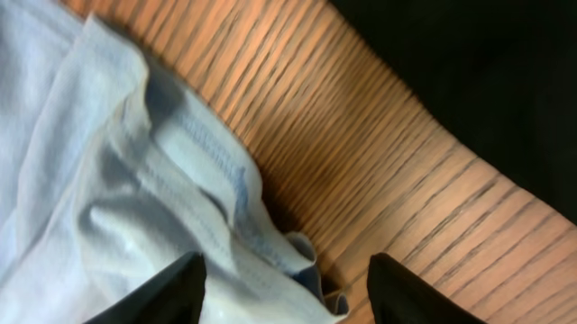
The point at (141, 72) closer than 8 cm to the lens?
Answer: No.
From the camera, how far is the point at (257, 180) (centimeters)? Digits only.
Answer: 13.0
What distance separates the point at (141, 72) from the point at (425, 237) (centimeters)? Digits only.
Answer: 14.1
